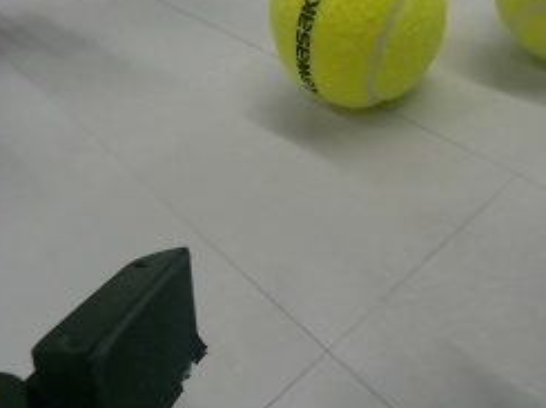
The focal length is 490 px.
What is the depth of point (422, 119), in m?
0.198
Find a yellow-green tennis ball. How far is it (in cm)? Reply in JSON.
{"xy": [355, 32], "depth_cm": 16.1}
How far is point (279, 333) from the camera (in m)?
0.145
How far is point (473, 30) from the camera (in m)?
0.236
